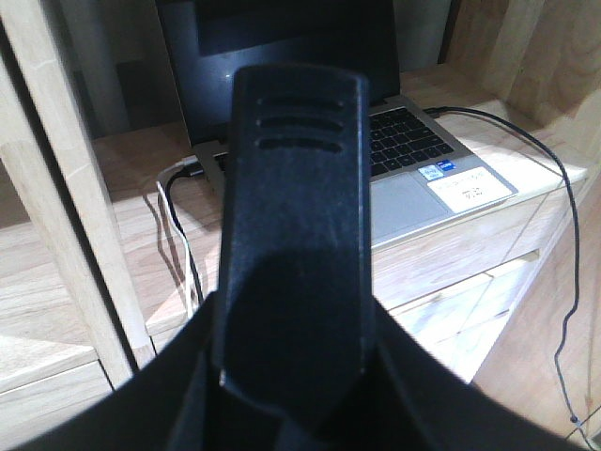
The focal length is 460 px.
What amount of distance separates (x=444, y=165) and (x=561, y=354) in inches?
20.80

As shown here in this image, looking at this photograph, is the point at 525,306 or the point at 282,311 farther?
the point at 525,306

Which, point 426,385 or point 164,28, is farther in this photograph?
point 164,28

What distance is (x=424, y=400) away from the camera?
0.254ft

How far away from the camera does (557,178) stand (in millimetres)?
558

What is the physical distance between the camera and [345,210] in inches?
3.77

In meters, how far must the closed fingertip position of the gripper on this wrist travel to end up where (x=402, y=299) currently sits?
0.485

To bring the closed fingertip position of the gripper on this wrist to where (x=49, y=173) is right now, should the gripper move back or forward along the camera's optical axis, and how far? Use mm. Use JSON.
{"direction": "forward", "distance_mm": 154}

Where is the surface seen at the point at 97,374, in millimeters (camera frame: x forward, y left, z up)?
(401, 165, -144)

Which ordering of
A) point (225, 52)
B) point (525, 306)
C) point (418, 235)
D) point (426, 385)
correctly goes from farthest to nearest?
point (525, 306) > point (225, 52) > point (418, 235) > point (426, 385)

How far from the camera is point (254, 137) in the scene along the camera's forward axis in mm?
98

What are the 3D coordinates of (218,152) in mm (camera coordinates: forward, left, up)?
(554, 84, 65)

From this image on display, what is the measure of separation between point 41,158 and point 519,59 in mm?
615

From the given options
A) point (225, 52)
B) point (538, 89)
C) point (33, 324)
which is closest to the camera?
point (33, 324)

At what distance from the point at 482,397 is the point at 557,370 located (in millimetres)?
954

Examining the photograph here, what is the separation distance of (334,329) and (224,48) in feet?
1.668

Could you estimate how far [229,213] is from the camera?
9.5cm

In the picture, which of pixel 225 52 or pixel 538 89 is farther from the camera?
pixel 538 89

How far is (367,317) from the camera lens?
0.302 feet

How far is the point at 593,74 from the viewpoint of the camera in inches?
21.61

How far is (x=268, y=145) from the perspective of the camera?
0.321 feet

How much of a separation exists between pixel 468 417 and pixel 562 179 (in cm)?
57.7

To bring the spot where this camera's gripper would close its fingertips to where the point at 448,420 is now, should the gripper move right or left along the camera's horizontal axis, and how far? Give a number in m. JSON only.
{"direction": "right", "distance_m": 0.024}

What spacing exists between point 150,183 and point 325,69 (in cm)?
46.1

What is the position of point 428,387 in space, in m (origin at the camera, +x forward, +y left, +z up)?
(0.081, -0.024, -0.032)

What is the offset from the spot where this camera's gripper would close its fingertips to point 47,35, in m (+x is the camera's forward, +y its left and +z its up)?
(0.106, 0.118, 0.114)

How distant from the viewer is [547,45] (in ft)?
1.947
